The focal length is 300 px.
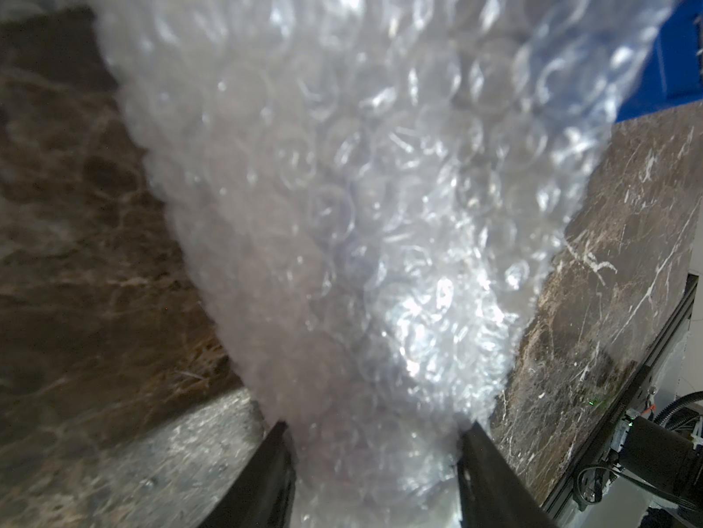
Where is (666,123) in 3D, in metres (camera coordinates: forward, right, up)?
(0.257, 0.300, 0.125)

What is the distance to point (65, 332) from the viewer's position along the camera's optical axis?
8.3 centimetres

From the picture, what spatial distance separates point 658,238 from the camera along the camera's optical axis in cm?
31.1

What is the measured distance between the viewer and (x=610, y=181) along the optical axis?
223 mm

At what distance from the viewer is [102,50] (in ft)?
0.248

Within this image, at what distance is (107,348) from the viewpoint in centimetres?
8.8

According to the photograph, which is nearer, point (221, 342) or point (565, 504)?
point (221, 342)

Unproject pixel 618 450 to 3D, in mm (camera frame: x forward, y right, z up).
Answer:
(335, 328, -214)

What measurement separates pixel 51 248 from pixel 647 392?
601 millimetres

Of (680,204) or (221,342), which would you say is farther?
(680,204)

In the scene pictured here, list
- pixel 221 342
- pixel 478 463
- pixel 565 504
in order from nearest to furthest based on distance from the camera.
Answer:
pixel 478 463, pixel 221 342, pixel 565 504

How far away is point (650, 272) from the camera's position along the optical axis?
1.054 ft

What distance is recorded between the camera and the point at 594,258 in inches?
9.31

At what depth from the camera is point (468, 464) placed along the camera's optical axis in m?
0.077

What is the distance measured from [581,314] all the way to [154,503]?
0.999 feet

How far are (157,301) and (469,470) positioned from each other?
0.322 feet

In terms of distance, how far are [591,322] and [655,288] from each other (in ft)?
0.587

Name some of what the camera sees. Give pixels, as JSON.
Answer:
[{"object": "wrap", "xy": [344, 206]}]
